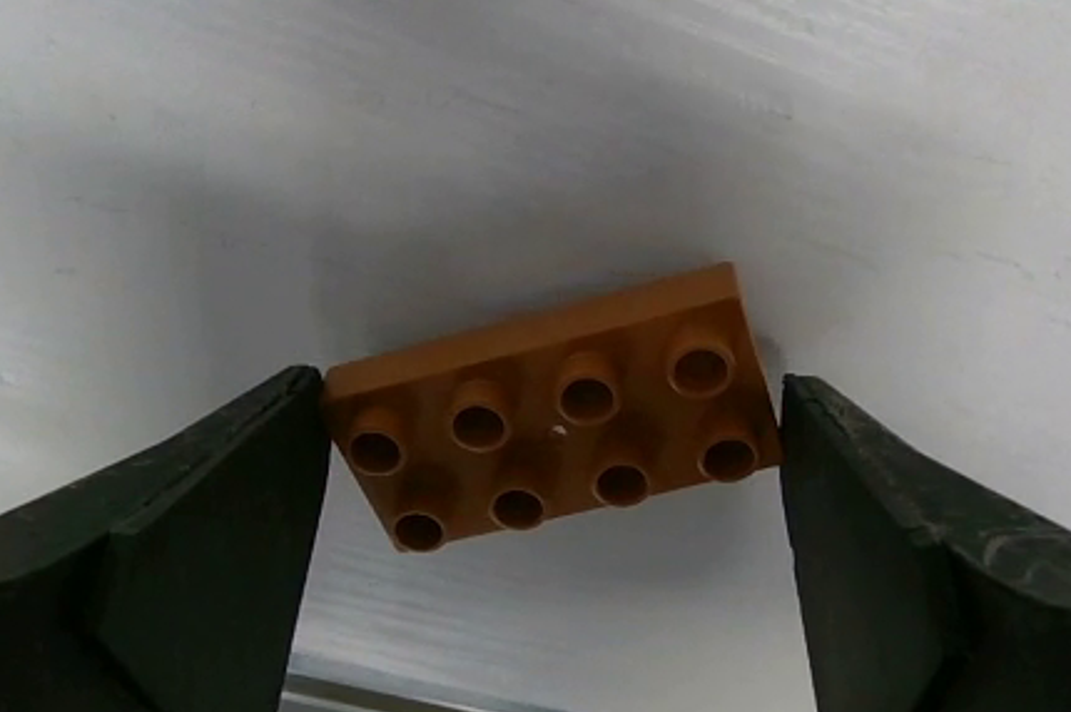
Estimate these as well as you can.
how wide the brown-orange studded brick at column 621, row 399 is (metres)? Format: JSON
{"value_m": 0.031}
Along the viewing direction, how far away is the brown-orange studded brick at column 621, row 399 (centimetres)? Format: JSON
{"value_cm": 13.7}
